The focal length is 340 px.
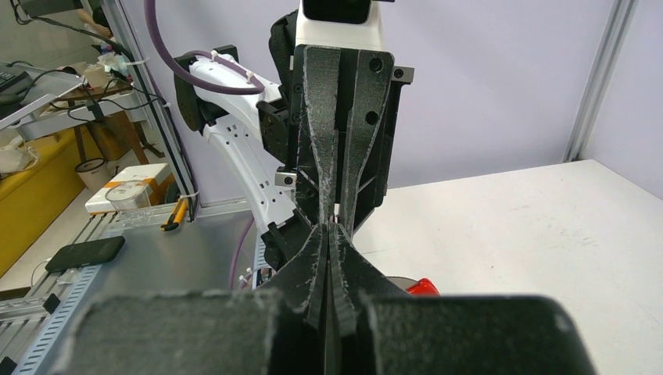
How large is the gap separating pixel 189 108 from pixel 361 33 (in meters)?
0.368

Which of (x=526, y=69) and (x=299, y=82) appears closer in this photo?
(x=299, y=82)

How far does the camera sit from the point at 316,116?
0.194 m

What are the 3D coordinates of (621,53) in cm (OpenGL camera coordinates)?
(64.5, 30.6, -74.6)

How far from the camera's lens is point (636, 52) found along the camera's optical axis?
714mm

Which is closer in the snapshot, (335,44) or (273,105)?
(335,44)

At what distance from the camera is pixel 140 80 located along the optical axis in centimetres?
66.7

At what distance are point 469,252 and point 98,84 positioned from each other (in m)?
2.577

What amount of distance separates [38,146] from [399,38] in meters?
2.823

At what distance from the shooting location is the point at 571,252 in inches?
24.28

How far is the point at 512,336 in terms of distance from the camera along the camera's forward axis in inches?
1.20

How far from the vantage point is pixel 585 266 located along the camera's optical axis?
58.7cm

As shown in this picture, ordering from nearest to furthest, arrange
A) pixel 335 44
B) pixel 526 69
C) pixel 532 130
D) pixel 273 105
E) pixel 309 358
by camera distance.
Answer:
pixel 309 358 < pixel 335 44 < pixel 273 105 < pixel 526 69 < pixel 532 130

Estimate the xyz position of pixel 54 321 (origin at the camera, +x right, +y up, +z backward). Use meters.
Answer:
(-0.502, -0.237, -0.604)

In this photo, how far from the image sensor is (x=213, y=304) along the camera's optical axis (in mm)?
33

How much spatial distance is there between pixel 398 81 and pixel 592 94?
2.779ft

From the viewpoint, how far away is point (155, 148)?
2.808 m

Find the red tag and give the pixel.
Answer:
(422, 286)
